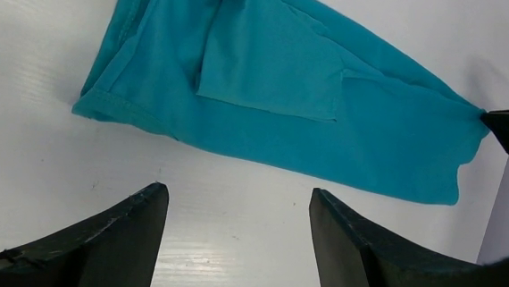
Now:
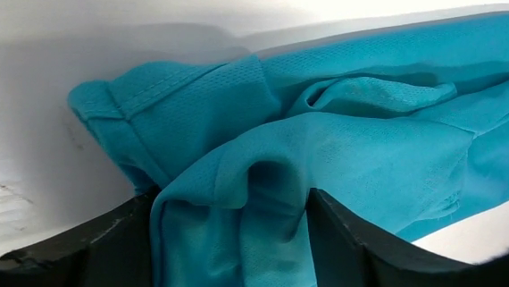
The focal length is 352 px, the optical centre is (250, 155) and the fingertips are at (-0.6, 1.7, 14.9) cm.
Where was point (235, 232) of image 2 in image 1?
[206, 33]
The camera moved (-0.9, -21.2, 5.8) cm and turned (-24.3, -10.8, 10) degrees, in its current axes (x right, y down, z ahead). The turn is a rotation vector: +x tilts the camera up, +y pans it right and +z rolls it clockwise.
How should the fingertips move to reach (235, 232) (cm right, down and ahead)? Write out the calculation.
Same point in image 1: (206, 33)
Lens distortion: small
Corrected for the turn = (206, 33) rotated by (24.3, 10.8, -10) degrees = (229, -166)
Disparity in y = -166 - 232 = -398 px
Pixels from centre = -166 - 155 = -321 px
Depth = (focal length * move down - pixels from centre * move ahead) / disparity = (352 * (-21.2) - (-321) * 5.8) / (-398) = (-7462.4 - (-1861.8)) / (-398) = -5600.6 / (-398) = 14.1 cm
Right of the camera = (x - centre x) * depth / focal length = (235 - 250) * 14.1 / 352 = -0.6 cm
Down from the camera = (y - centre y) * depth / focal length = (232 - 155) * 14.1 / 352 = 3.1 cm
From the fingertips = (right, down, depth) - fingertips = (-0.6, 3.1, 14.1) - (-0.6, 1.7, 14.9) = (0.0, 1.4, -0.8) cm
Is that point where the fingertips would close? yes
